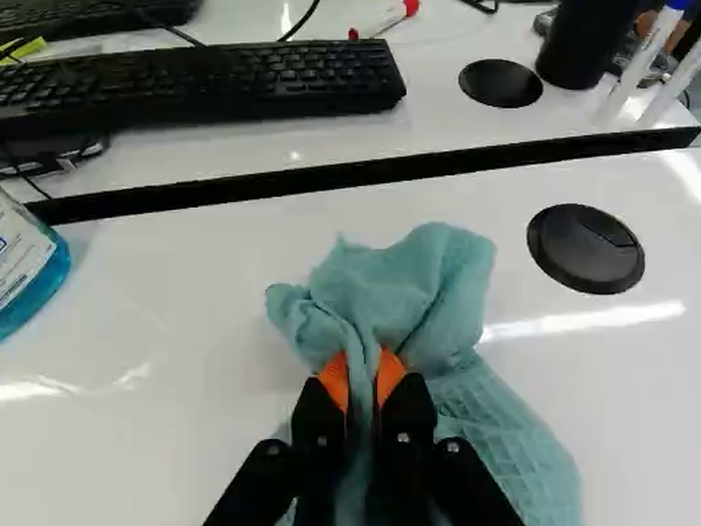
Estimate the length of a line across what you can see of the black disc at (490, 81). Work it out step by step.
Real span ≈ 9.0 cm
Endpoints: (459, 77), (542, 89)
Span in pixels = √((542 - 459)² + (89 - 77)²) = 84 px
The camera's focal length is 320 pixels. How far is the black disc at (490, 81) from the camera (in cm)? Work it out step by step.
Depth = focal length · real span / span in pixels = 320 · 9.0 / 84 = 34.3 cm
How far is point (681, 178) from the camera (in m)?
0.291
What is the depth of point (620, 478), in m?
0.183
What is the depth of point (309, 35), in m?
0.394
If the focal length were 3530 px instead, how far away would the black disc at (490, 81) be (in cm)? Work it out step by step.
Depth = focal length · real span / span in pixels = 3530 · 9.0 / 84 = 378.2 cm
